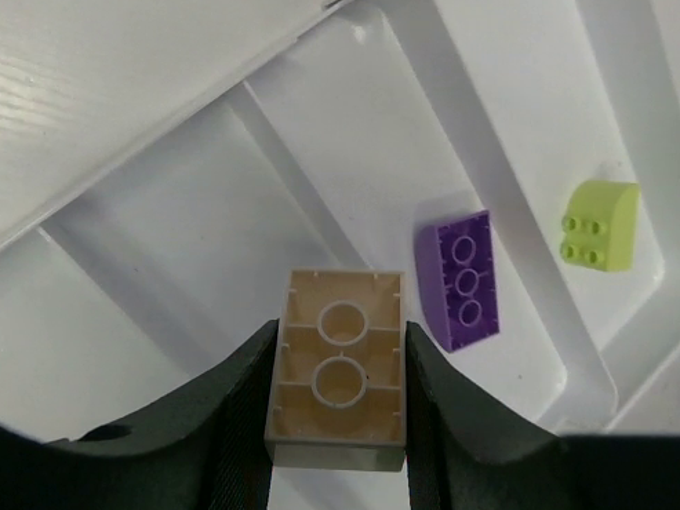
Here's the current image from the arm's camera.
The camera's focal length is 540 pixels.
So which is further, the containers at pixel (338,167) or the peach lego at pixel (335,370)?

the containers

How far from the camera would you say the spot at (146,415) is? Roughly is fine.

8 cm

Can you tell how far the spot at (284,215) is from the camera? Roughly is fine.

23 cm

